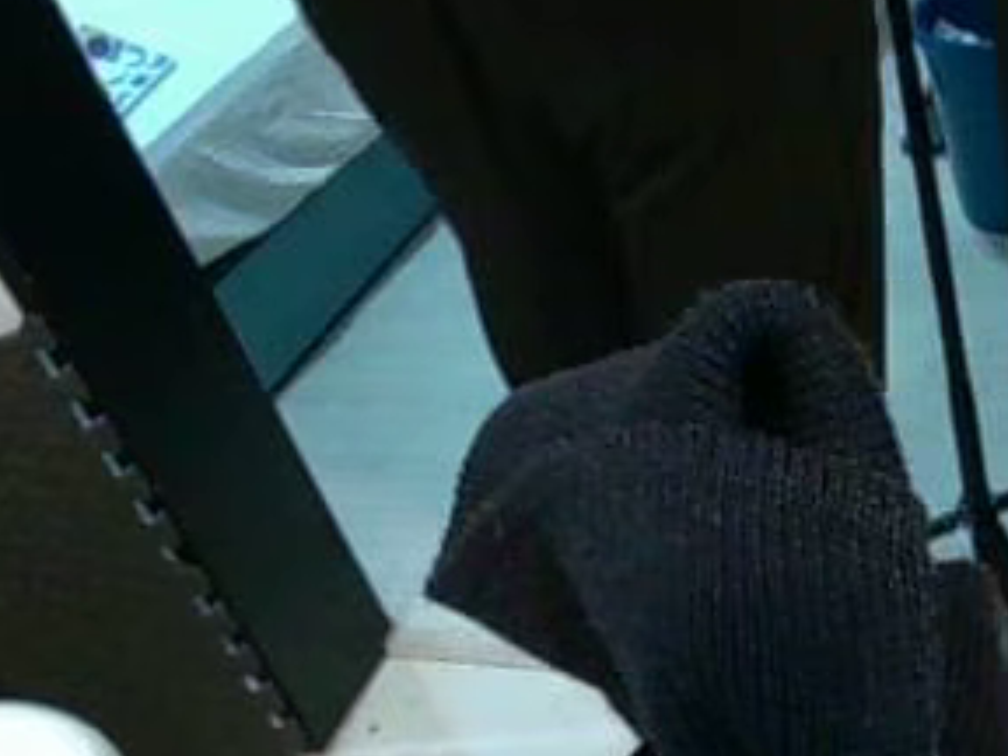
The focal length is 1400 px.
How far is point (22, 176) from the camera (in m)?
1.035
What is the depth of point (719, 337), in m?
0.092
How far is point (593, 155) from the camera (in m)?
0.806
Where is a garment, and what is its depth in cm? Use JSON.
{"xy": [572, 131], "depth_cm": 79.3}
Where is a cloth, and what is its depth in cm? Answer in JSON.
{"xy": [687, 523], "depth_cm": 8.0}
